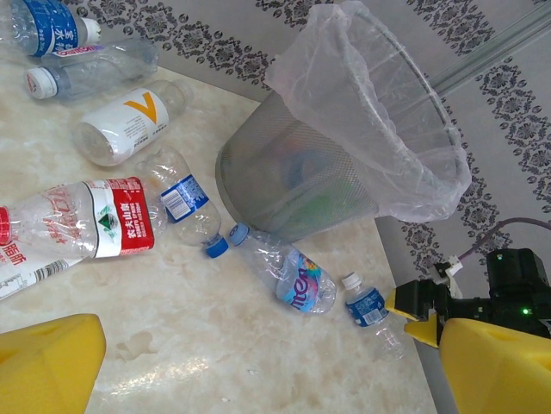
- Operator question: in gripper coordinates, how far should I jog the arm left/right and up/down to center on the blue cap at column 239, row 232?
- 4.6 centimetres left / 16.6 centimetres down
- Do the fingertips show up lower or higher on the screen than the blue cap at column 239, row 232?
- lower
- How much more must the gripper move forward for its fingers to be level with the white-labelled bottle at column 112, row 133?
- 31.1 centimetres
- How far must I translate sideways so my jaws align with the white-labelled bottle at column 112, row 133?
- 18.2 centimetres left
